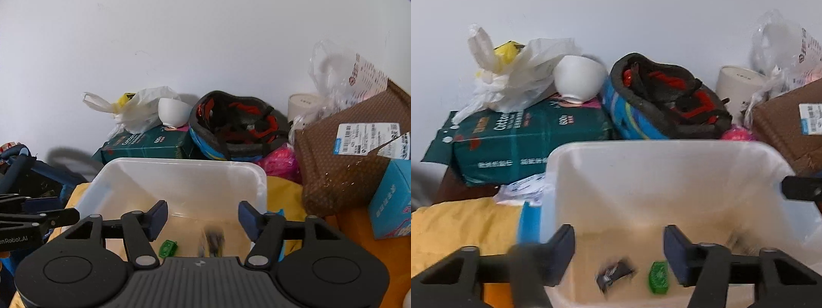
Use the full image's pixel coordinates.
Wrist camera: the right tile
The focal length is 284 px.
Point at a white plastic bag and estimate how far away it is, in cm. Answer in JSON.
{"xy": [516, 75], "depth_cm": 40.6}
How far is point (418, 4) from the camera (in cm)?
38.0
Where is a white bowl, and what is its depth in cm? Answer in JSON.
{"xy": [577, 79], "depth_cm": 46.2}
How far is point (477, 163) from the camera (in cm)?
42.8
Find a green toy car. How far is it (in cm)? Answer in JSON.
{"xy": [659, 277], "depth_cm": 31.9}
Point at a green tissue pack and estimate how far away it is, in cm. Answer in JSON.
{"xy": [528, 140], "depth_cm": 42.4}
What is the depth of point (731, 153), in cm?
32.3
